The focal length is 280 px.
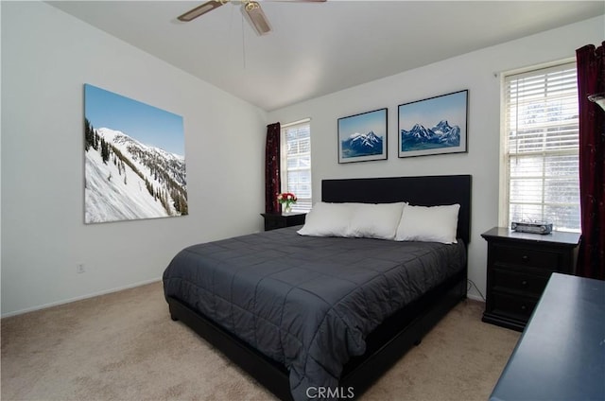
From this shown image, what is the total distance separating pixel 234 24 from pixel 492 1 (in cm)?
228

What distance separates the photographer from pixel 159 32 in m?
3.09

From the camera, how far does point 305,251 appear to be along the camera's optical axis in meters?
2.38

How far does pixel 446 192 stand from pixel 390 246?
1.06 meters

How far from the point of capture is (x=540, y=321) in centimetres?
85

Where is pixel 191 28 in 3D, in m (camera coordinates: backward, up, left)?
(-2.97, 1.82, 1.18)

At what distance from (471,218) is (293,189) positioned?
277 cm

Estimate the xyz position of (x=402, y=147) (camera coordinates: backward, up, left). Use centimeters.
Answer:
(-342, 65, -122)

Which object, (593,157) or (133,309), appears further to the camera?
(133,309)

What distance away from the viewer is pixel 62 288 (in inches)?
114

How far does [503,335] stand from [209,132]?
4137 millimetres

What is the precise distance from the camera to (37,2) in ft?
8.82

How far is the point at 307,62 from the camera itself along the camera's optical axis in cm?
334

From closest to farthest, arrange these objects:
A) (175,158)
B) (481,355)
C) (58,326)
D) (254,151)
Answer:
(481,355) < (58,326) < (175,158) < (254,151)

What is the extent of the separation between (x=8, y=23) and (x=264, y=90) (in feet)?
8.76

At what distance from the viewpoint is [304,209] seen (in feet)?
15.4

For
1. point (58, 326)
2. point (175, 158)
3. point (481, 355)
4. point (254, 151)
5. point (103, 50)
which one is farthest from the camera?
point (254, 151)

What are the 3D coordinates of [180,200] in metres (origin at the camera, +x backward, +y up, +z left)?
(-3.84, 0.01, 1.68)

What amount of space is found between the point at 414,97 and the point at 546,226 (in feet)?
6.14

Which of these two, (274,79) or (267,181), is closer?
(274,79)

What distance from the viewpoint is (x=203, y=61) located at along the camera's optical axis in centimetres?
356

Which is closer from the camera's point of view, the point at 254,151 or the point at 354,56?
the point at 354,56

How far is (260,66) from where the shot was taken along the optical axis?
11.7 feet
